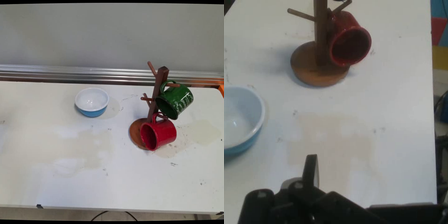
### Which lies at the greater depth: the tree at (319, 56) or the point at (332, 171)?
the tree at (319, 56)

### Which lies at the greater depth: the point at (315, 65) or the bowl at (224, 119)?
the point at (315, 65)

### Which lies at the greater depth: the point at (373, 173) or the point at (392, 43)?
the point at (392, 43)

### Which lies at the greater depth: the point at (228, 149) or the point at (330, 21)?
the point at (330, 21)

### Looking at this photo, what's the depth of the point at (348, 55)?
67.2 cm

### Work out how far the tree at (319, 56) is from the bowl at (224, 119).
25.4 cm

